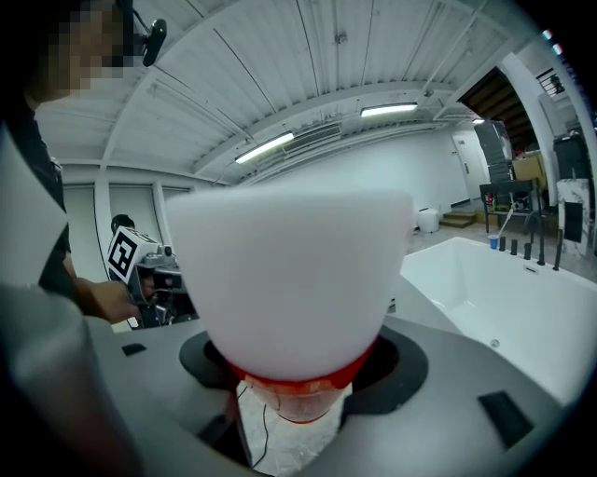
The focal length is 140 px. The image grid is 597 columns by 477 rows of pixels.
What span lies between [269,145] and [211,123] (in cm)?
103.7

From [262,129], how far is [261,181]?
186.4cm

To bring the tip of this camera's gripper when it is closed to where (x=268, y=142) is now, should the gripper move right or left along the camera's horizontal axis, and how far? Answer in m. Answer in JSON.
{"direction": "left", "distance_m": 0.551}

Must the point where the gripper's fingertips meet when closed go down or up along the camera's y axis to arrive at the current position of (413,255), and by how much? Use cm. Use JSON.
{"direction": "down", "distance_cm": 8.3}

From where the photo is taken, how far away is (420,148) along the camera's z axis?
2700 mm

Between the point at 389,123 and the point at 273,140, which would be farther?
the point at 389,123

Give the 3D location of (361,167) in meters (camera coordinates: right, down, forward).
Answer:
(1.538, -1.800, 3.159)

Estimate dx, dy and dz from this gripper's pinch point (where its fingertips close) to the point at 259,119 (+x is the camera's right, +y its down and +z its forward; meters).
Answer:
(-0.666, -2.043, 1.786)

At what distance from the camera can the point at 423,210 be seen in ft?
9.385

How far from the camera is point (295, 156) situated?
3009 mm

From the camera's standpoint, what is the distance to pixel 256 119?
1.879m

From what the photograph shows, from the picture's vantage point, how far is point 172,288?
0.157 m

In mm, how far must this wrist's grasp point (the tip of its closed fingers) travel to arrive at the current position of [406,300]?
1041

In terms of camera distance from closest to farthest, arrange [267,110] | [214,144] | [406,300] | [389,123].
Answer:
[406,300] → [267,110] → [214,144] → [389,123]

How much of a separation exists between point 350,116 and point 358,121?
70.5 centimetres

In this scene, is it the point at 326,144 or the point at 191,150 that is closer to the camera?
the point at 191,150

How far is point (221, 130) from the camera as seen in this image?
1.795 metres

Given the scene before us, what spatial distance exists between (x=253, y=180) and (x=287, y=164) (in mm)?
978

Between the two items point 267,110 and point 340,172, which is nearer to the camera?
point 267,110

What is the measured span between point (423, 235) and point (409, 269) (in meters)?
2.870

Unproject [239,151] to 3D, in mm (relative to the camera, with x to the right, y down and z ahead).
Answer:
(-1253, -1802, 2501)

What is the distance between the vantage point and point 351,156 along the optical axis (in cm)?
315.9

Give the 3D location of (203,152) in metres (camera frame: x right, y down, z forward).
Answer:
(-1.806, -1.624, 2.096)

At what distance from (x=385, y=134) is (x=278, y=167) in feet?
8.975

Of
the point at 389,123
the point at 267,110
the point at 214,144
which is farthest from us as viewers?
the point at 389,123

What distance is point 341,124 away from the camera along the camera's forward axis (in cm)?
258.5

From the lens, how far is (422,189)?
2894mm
